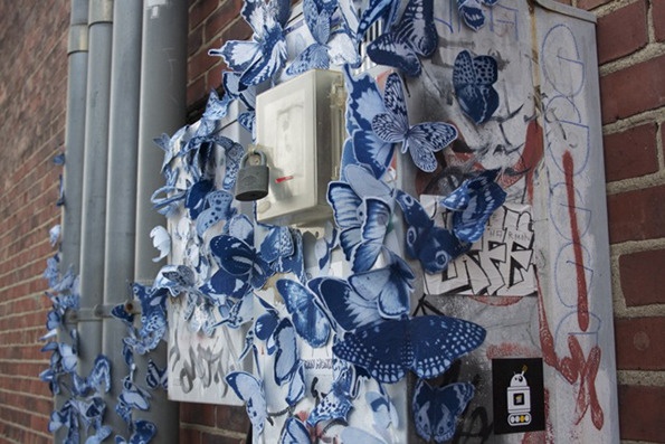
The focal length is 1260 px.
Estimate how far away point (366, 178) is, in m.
1.375
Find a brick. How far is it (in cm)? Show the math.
Pixel: (630, 153)
Endpoints: (605, 173), (655, 133)
Apparent size = sqrt((655 - 605)^2 + (173 - 133)^2) = 64 px
Real size: about 7.7 cm
Depth = focal length * real size / apparent size = 1260 * 7.7 / 64 = 151.6 cm
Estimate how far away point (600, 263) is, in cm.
150.8
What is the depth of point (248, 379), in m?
1.605
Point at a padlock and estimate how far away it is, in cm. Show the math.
Pixel: (252, 178)
Endpoints: (248, 200), (257, 150)
Apparent size = sqrt((257 - 248)^2 + (200 - 150)^2) = 51 px
Real size: about 6.2 cm
Depth = focal length * real size / apparent size = 1260 * 6.2 / 51 = 153.2 cm
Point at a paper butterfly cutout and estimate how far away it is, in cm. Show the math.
Pixel: (409, 346)
Endpoints: (335, 355), (484, 337)
Apparent size = sqrt((484 - 335)^2 + (355 - 337)^2) = 150 px
Real size: about 15.9 cm
Depth = focal length * real size / apparent size = 1260 * 15.9 / 150 = 133.6 cm
